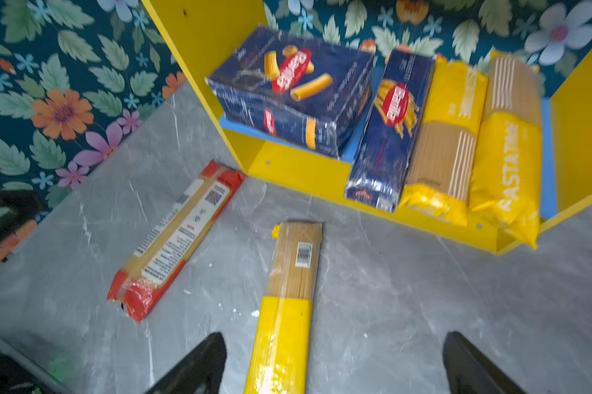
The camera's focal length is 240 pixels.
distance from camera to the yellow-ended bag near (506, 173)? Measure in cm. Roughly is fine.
About 27 centimeters.
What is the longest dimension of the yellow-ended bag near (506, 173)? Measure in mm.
About 147 millimeters.
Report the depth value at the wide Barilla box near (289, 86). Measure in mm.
About 318 millimeters.
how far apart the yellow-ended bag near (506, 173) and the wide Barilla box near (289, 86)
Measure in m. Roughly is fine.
About 0.28 meters.
